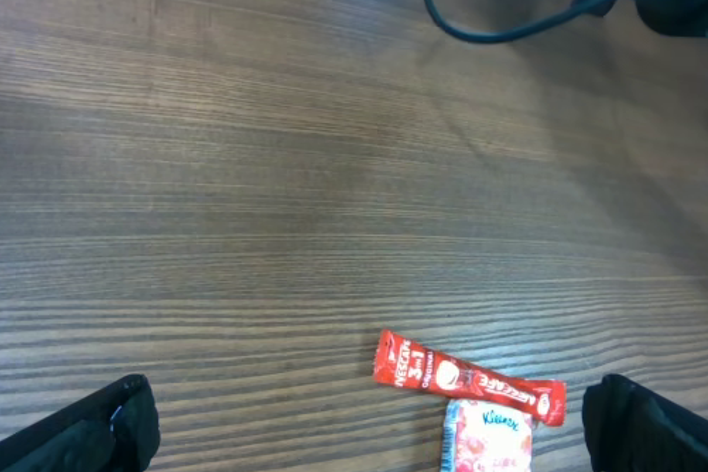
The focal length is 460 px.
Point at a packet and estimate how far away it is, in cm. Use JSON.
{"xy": [485, 459], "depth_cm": 27.5}
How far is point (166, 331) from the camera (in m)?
0.251
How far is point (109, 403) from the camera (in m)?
0.080
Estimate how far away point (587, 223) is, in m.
0.432
